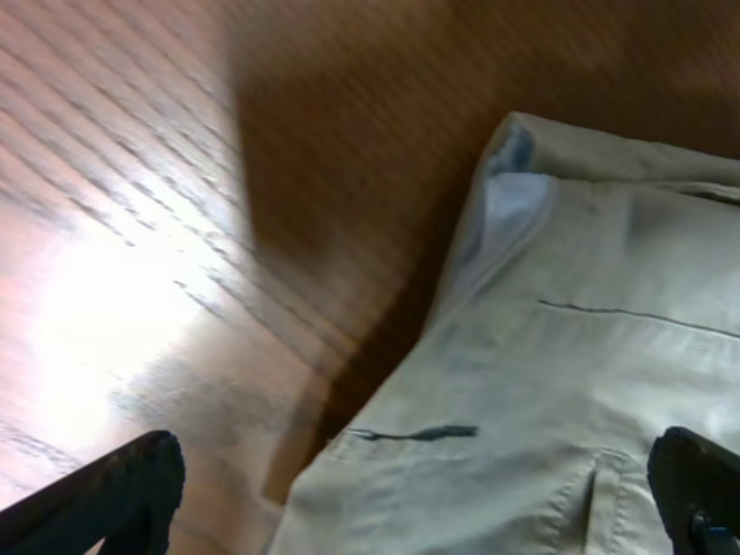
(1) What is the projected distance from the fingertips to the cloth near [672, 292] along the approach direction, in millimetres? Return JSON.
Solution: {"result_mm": 90}
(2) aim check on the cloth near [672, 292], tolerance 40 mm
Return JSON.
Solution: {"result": false}
